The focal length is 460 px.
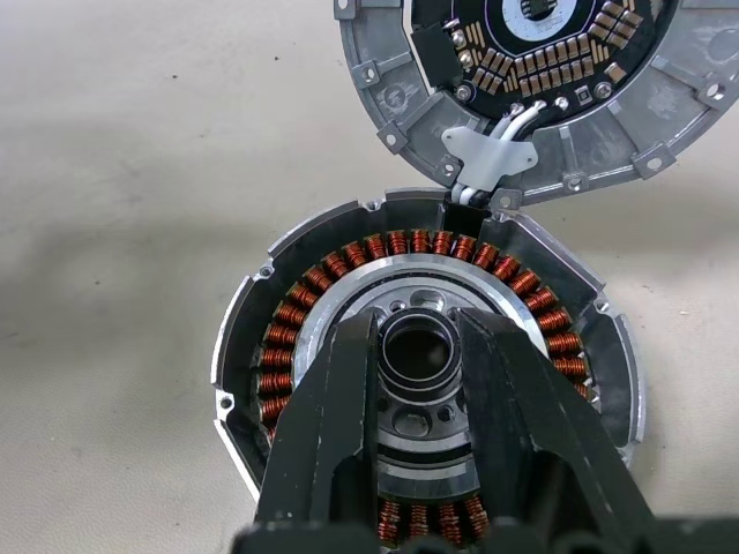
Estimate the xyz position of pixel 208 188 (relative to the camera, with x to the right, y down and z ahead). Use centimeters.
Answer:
(-5.8, -3.3, 17.2)

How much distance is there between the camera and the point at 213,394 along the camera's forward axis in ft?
0.43

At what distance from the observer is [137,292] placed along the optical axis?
0.497 ft

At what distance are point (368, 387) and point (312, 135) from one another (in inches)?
5.29

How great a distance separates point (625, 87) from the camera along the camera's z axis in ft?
0.32

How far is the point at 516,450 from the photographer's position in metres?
0.07

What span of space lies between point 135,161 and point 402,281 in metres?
0.13

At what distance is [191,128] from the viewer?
0.19 metres

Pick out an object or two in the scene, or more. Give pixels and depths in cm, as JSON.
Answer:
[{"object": "silver motor housing", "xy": [423, 381], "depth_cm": 10.1}]

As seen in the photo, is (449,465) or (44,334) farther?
(44,334)

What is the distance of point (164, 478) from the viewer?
0.12 meters

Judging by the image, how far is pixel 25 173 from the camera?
186mm

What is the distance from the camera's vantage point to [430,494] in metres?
0.09

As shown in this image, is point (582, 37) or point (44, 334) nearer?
point (582, 37)

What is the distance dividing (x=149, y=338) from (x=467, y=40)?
4.89 inches

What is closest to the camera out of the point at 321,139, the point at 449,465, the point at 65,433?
the point at 449,465

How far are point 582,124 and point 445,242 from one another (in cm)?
4.2

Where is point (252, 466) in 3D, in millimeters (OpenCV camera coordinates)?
(-24, 41, 97)
